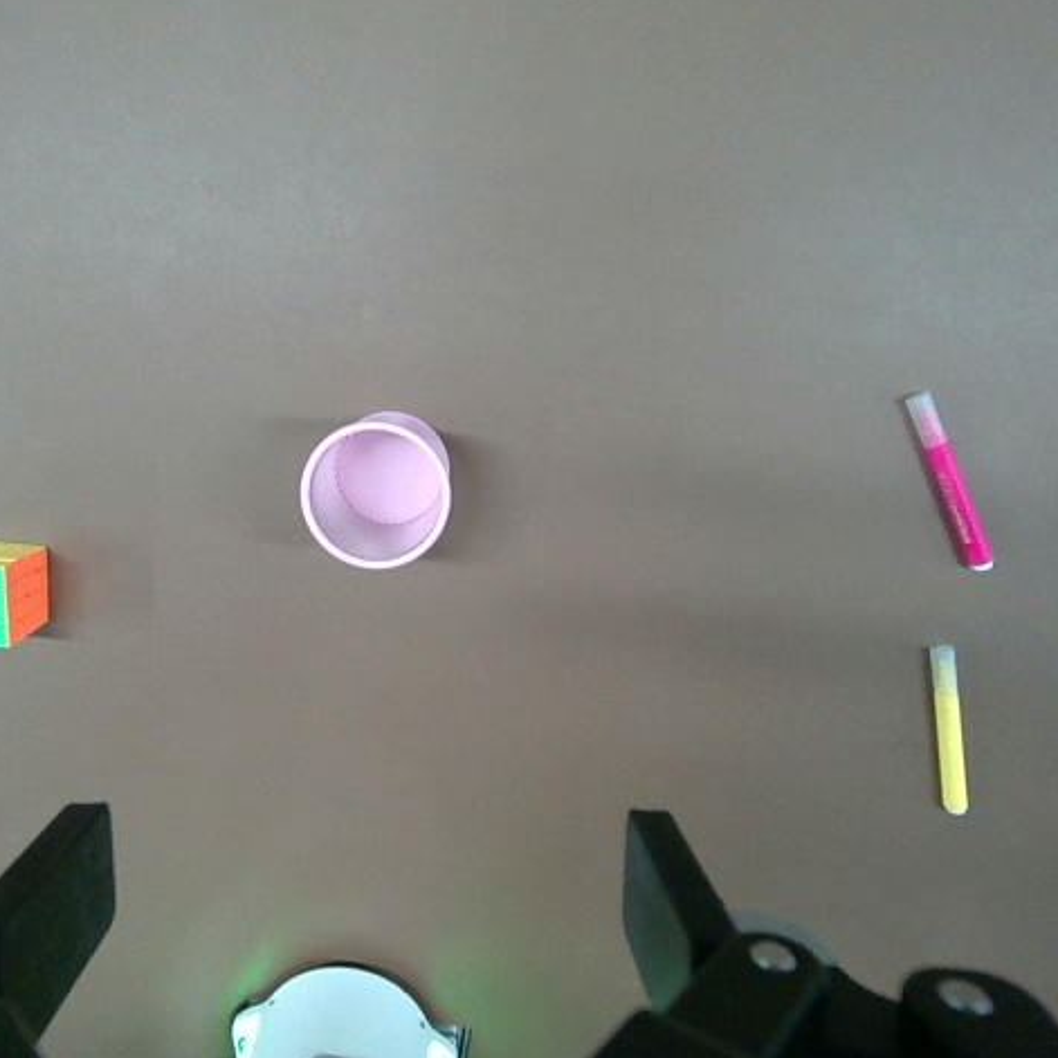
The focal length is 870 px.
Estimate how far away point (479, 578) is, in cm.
62.6
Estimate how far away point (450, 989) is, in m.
0.71
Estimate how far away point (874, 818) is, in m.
0.65
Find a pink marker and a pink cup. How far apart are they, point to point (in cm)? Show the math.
Pink marker: at (951, 484), depth ~ 58.2 cm
Pink cup: at (376, 493), depth ~ 61.0 cm
Difference in the image plane ~ 38.9 cm
Depth difference = 61.0 - 58.2 = 2.8 cm
Straight-line distance = sqrt(difference in the image plane**2 + depth difference**2) = sqrt(38.9**2 + 2.8**2) = 39.0 cm
